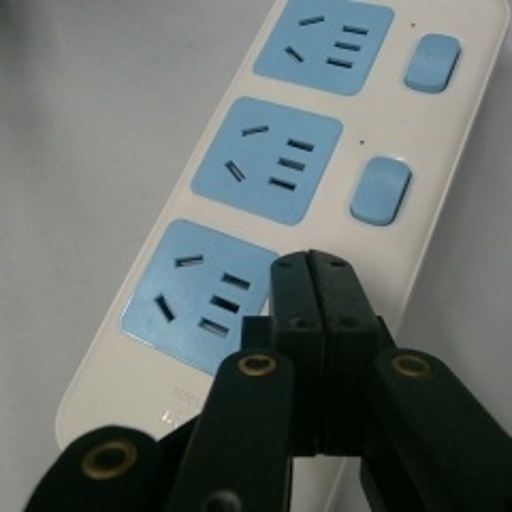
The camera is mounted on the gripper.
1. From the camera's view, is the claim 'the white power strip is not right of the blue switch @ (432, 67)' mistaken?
No
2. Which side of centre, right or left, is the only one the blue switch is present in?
Right
